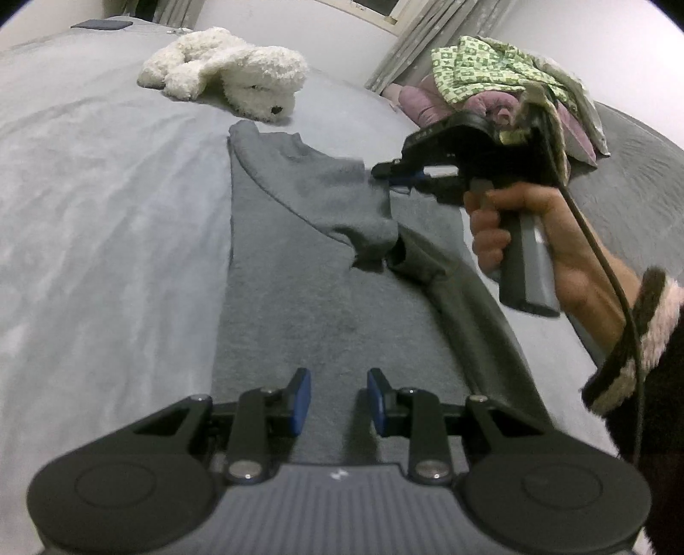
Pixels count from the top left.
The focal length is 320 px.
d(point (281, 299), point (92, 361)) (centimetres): 11.3
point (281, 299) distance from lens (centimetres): 18.8
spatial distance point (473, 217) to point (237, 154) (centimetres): 22.6
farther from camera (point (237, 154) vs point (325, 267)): point (237, 154)
